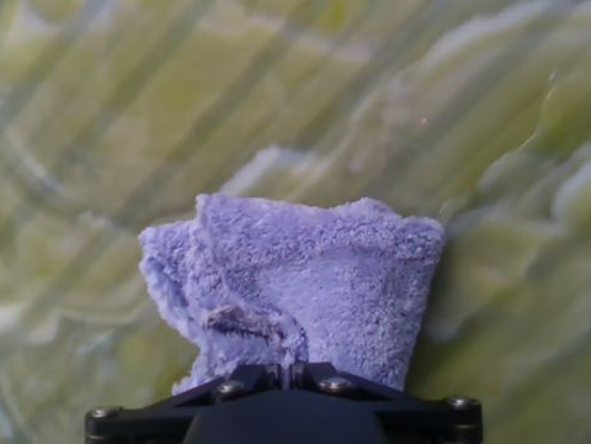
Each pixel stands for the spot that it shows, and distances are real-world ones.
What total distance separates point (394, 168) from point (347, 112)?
0.113 ft

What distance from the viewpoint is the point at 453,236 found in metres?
0.265

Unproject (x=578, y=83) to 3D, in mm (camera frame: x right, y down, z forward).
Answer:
(124, -61, 246)

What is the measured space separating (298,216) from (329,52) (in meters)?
0.084

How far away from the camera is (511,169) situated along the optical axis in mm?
256

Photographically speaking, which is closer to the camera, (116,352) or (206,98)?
(206,98)

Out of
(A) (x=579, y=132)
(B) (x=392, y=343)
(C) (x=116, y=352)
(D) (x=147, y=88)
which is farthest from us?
(C) (x=116, y=352)

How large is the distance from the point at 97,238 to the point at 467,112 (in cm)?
19.4

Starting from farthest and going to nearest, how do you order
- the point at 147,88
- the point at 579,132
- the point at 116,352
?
the point at 116,352 > the point at 147,88 > the point at 579,132

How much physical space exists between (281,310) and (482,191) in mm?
111

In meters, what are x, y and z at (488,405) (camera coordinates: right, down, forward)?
(0.095, 0.090, 0.277)

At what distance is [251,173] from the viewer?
0.898 ft

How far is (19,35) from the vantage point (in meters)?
0.279

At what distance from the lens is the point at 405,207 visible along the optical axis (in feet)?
0.871

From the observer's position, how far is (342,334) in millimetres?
218

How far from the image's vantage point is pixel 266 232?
22.4 cm

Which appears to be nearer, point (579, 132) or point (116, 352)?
point (579, 132)

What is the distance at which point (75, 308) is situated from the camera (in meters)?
0.300

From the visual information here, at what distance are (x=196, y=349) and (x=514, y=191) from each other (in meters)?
0.177

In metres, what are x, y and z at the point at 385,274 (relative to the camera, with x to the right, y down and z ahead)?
(0.036, 0.021, 0.223)

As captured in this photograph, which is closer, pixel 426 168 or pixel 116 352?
pixel 426 168

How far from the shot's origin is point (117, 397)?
1.002 feet

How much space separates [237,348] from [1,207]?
0.163 m
